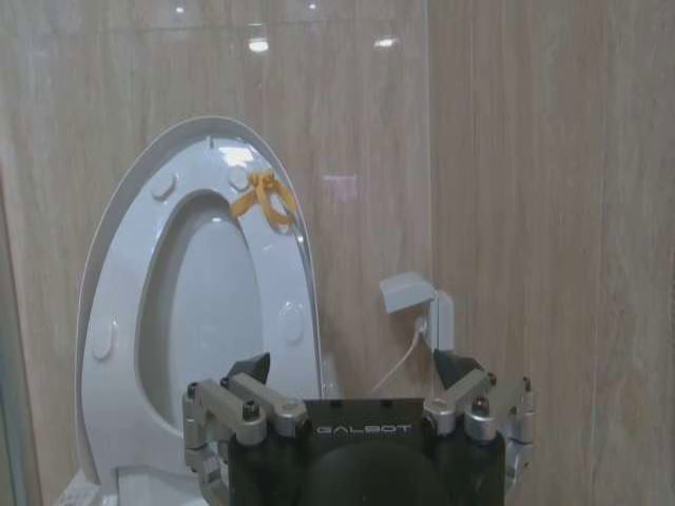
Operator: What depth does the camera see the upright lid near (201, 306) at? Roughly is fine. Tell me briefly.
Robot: The distance from the camera to the upright lid near (201, 306) is 0.57 m.
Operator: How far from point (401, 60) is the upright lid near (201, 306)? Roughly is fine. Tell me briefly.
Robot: The straight-line distance between the upright lid near (201, 306) and point (401, 60) is 0.64 m.
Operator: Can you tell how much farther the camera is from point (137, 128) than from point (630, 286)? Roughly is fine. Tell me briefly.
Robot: The range offset of point (137, 128) beyond point (630, 286) is 0.50 m.
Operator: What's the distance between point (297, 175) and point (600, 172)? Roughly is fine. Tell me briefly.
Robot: In the real scene, point (297, 175) and point (600, 172) are separated by 0.63 m, point to point.
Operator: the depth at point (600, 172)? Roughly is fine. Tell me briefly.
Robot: In camera coordinates, point (600, 172) has a depth of 0.35 m.
